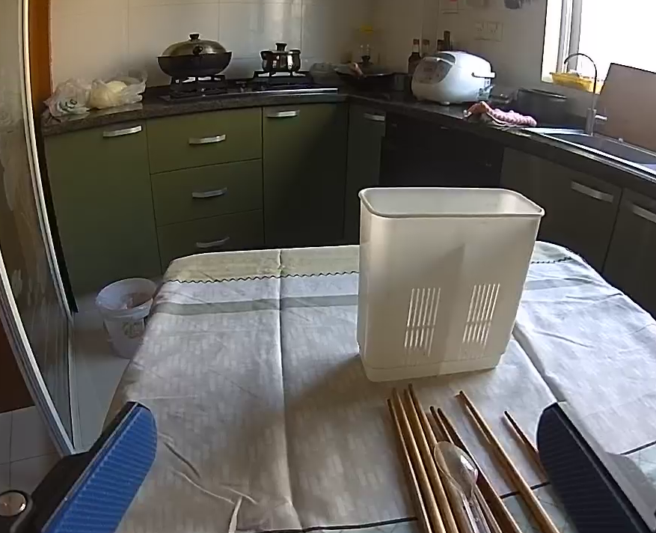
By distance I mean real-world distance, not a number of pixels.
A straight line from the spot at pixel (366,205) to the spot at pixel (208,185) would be 160.6 centimetres long.
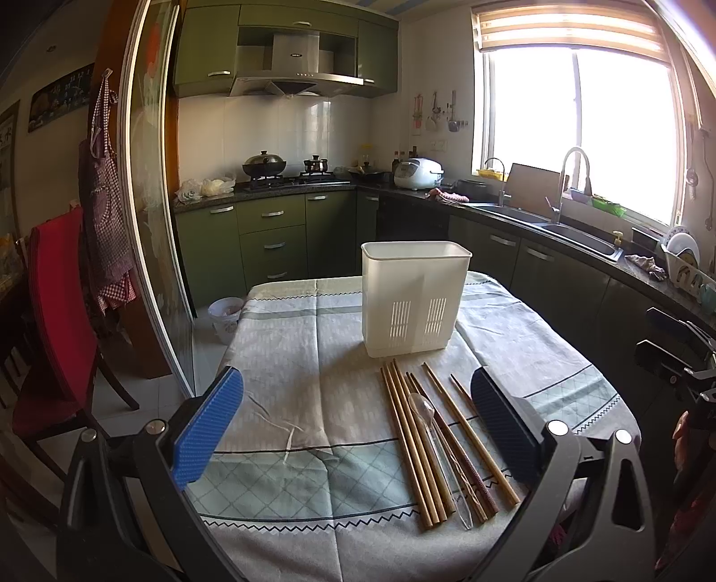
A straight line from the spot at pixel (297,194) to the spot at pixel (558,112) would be 181.3 centimetres long.
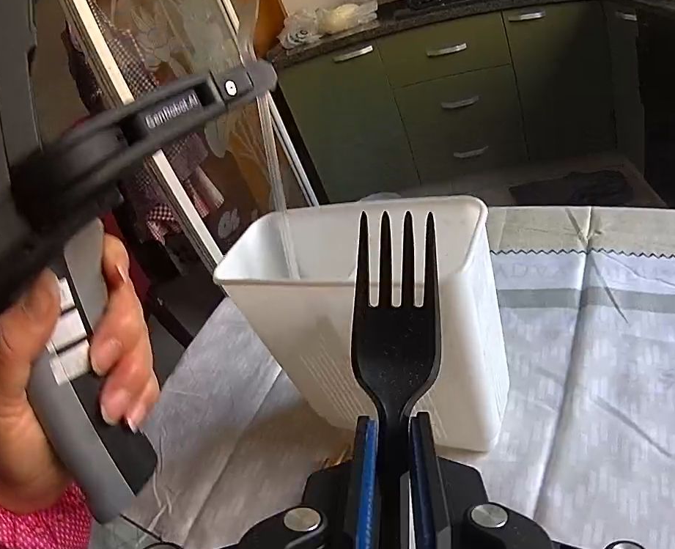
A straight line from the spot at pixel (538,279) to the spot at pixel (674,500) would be 22.7 centimetres long.
